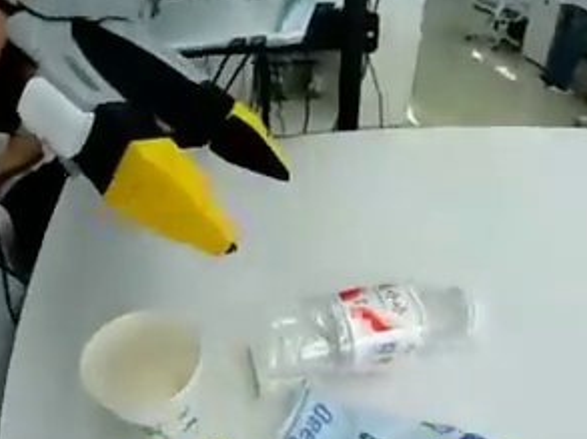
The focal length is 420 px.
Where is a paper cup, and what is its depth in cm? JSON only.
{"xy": [141, 363], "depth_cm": 21.7}
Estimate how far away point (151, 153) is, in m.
0.130
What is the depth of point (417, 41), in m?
1.821
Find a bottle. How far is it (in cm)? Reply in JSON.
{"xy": [353, 331], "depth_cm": 26.6}
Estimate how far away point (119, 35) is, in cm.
16.7
